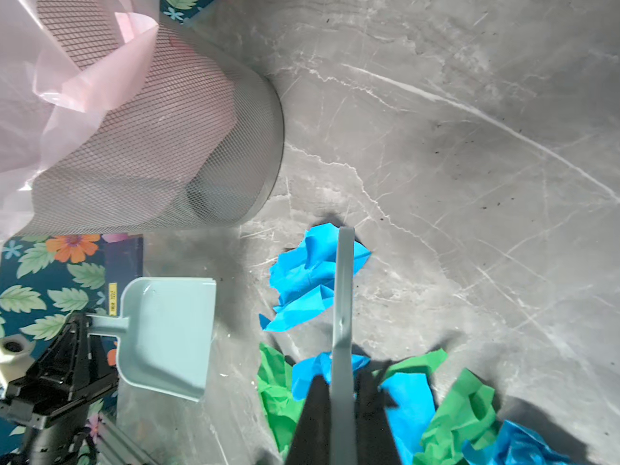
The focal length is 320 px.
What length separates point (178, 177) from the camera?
0.339 meters

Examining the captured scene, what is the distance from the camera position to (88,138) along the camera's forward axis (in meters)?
0.235

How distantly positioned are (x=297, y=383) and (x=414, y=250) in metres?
0.163

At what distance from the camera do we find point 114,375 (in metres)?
0.453

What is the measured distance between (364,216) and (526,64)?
178mm

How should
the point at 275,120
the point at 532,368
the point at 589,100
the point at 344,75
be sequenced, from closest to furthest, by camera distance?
the point at 589,100, the point at 532,368, the point at 344,75, the point at 275,120

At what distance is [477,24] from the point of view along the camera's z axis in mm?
249

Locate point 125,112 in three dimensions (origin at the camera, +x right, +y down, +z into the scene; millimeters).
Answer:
(-150, -94, 269)

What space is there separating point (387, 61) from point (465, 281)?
20.9 centimetres

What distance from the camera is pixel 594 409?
204 millimetres

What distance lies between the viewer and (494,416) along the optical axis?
0.770ft

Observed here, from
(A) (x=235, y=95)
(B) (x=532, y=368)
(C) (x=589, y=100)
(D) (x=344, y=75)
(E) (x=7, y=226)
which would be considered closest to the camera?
(C) (x=589, y=100)

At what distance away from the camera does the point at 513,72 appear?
9.12 inches

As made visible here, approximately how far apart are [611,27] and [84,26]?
0.345 m

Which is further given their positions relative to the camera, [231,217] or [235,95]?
[231,217]

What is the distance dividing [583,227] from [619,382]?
0.093 meters

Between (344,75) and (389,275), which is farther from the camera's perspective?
(344,75)

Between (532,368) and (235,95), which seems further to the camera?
(235,95)

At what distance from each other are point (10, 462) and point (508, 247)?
1.825 ft

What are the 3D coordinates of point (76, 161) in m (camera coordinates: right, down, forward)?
(-0.175, -0.052, 0.254)

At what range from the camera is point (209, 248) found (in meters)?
0.502

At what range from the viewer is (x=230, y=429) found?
0.456 m

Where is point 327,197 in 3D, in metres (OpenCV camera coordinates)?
(0.021, -0.038, 0.353)
